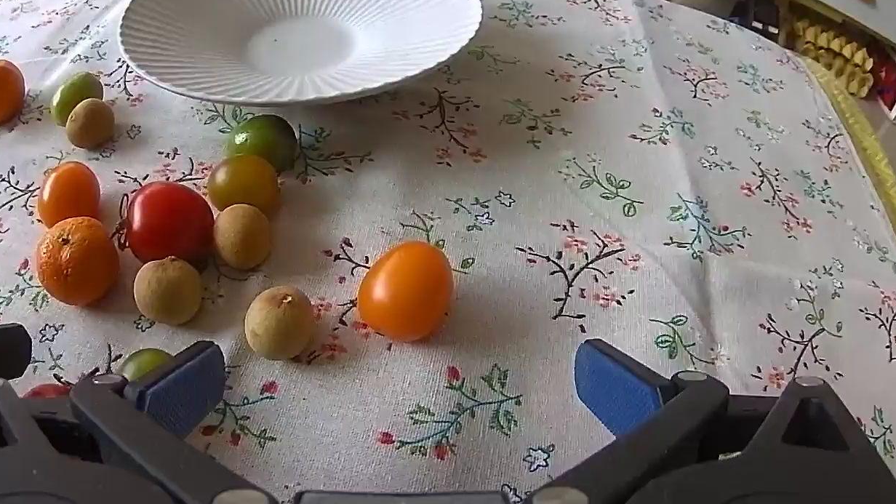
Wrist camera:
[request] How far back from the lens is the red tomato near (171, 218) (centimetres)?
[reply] Approximately 19.7 centimetres
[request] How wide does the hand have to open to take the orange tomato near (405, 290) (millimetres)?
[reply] Approximately 31 millimetres
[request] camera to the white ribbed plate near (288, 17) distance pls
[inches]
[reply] Approximately 13.1 inches
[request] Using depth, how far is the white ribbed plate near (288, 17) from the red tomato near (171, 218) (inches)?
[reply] Approximately 7.4 inches
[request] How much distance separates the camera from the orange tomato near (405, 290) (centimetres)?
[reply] Approximately 18.3 centimetres
